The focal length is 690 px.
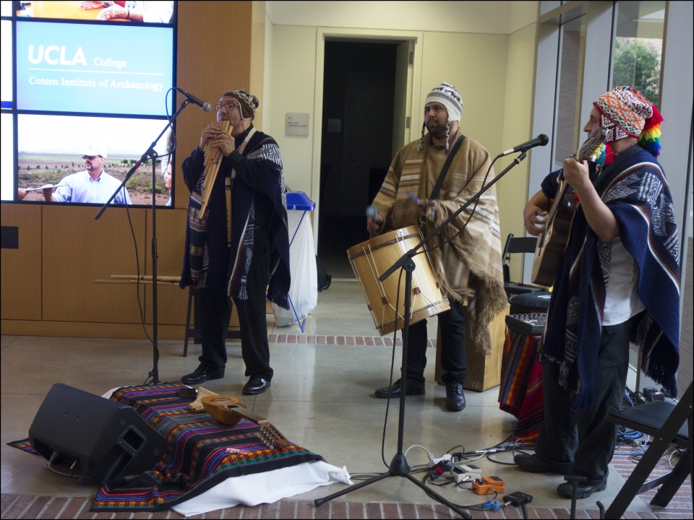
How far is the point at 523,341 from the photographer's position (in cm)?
333

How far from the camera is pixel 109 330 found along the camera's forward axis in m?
4.80

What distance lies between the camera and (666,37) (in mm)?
3633

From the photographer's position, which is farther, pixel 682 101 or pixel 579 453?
pixel 682 101

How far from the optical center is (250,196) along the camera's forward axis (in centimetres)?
376

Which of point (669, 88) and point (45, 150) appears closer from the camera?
point (669, 88)

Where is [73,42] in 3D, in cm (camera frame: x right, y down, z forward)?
(-182, -144, 459)

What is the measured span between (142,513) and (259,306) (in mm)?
1549

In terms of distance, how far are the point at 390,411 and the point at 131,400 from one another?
1.32 metres

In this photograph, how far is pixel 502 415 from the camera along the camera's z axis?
360 centimetres

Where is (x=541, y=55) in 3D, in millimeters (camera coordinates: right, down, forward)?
(1791, -1891, 6371)

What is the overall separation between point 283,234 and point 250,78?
4.73ft

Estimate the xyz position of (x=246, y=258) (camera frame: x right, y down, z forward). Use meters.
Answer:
(-0.55, -0.01, 3.74)

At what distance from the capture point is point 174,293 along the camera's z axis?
15.9ft

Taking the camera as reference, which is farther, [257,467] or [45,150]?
[45,150]

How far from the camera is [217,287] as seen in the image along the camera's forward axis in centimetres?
386

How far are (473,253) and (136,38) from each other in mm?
2727

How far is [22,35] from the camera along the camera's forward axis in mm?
4590

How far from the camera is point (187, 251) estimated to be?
3.93m

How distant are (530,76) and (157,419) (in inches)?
200

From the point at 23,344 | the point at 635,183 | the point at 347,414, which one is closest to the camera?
the point at 635,183

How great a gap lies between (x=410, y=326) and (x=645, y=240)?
1.47m

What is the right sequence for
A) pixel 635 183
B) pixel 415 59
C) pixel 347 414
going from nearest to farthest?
1. pixel 635 183
2. pixel 347 414
3. pixel 415 59
